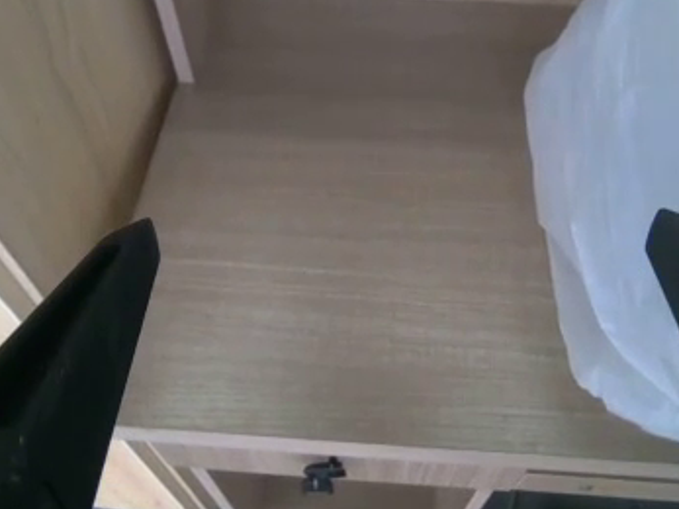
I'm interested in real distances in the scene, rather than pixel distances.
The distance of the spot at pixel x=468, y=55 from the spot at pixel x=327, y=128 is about 16.7 centimetres.
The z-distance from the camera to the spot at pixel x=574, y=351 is 42.6 centimetres.
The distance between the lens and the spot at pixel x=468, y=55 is 63.2 centimetres.
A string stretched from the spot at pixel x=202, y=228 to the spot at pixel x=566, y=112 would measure 27.8 centimetres.
